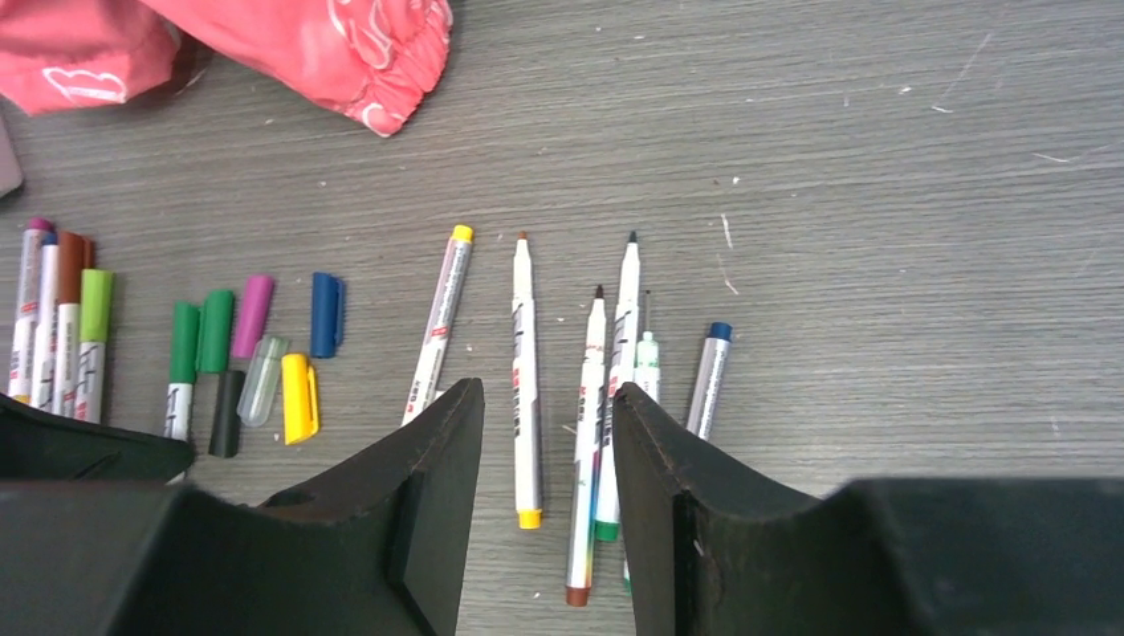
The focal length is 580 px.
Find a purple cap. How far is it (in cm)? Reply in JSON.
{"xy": [259, 284], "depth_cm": 28.1}
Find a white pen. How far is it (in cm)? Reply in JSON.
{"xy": [525, 363], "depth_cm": 25.2}
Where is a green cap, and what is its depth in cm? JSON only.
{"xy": [96, 277], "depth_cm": 29.3}
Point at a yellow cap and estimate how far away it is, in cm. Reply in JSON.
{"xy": [528, 516], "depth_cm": 24.0}
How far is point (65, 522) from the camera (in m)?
0.033
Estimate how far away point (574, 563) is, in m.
0.233
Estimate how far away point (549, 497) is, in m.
0.248
